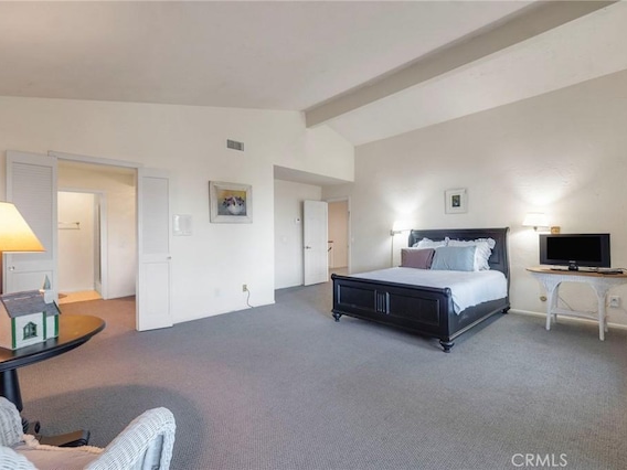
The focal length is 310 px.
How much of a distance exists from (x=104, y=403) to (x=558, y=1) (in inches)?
210

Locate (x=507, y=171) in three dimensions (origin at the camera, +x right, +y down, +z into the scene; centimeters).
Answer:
(299, -98, 475)

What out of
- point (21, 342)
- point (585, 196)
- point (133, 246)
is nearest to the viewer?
point (21, 342)

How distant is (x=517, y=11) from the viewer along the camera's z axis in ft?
10.1

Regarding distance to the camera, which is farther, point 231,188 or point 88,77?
point 231,188

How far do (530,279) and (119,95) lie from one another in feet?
19.9

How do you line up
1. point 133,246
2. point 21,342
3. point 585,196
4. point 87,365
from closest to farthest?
point 21,342, point 87,365, point 585,196, point 133,246

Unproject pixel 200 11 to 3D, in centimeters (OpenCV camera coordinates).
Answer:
(-88, -174, 241)

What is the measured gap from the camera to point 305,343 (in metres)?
3.47

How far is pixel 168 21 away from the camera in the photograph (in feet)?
8.05

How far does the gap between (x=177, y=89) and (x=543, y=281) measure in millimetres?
5137

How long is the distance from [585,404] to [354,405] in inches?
64.4

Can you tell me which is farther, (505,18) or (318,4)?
(505,18)

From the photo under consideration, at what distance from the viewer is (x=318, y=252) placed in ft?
24.8

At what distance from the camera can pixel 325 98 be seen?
475cm

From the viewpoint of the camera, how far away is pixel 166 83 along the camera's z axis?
353 centimetres

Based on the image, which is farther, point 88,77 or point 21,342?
point 88,77

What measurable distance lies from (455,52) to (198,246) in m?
4.25

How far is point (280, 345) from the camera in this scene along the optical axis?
3.42 metres

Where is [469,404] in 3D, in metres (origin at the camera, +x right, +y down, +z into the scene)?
(1.12, 1.22, 2.21)

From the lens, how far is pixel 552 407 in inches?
85.0

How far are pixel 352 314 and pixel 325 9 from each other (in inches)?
134

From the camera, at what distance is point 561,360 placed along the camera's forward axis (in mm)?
2944
